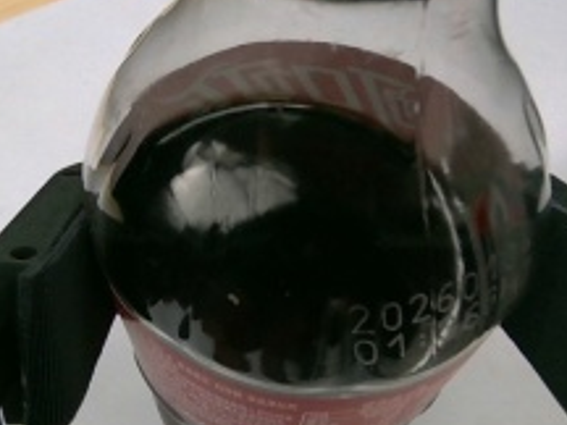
Figure out whether the surface at column 547, row 27 or the surface at column 198, row 119 is nearer the camera.
surface at column 198, row 119

Which of the surface at column 565, row 308 and the surface at column 308, row 56 is at the front, depth-wise?
surface at column 308, row 56

Find the distance between the cola bottle at column 318, row 271 and the camera. I need it in centimetres. Digits only.
6.7

From the camera, how far is the surface at column 437, row 363? I need it in centimetres. Digits only.
7.6

Estimate the distance that separates the surface at column 547, row 27 and the cola bottle at column 318, row 271. I need it in centimetres. Digits only.
39.5

Looking at this photo, what's the depth of the surface at column 53, row 253? I need it in centimetres. Digits only.
7.6

